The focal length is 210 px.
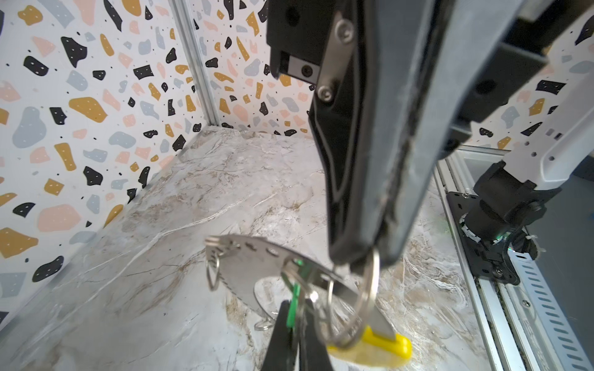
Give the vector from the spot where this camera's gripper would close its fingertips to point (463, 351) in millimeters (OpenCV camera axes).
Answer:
(250, 161, 206)

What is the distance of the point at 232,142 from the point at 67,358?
541 millimetres

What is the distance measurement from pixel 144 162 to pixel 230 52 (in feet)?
1.260

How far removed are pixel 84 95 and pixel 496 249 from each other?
840 mm

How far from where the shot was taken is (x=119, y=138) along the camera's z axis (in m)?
0.480

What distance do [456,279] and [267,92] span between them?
0.661 m

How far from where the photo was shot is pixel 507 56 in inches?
2.87

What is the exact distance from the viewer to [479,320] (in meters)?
0.328

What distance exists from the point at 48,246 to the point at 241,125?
0.578 meters

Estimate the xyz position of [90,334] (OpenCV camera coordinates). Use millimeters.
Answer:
(-313, 199, 320)

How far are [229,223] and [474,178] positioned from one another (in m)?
0.627

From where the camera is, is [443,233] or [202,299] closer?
[202,299]

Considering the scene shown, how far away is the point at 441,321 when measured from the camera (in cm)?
32.7

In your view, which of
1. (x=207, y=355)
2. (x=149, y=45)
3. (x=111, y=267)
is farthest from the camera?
(x=149, y=45)

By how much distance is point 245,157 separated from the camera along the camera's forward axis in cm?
60.5

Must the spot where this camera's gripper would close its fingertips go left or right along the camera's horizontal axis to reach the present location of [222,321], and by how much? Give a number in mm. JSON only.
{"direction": "left", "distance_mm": 111}

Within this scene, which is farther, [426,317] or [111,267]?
[111,267]

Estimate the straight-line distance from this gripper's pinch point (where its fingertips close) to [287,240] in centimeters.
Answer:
33.4

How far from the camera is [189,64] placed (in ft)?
2.106

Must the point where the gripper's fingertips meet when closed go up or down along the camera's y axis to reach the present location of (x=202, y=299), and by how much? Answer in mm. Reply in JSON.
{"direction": "down", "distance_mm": 112}

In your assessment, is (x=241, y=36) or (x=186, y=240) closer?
(x=186, y=240)

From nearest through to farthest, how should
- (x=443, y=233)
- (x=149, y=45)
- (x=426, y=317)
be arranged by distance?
(x=426, y=317) < (x=443, y=233) < (x=149, y=45)

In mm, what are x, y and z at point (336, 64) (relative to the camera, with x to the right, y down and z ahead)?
(16, -46, 77)

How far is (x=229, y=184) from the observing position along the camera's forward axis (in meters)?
0.533

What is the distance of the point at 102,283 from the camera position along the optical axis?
37.1 centimetres

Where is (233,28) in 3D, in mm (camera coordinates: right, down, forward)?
(-167, -435, 577)

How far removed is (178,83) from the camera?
0.617 m
